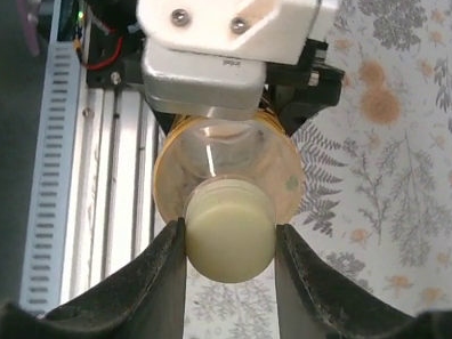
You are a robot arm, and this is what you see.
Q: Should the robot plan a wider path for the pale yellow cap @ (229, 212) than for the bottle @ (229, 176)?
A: No
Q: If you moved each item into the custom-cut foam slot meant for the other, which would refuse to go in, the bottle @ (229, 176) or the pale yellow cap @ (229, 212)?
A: The bottle
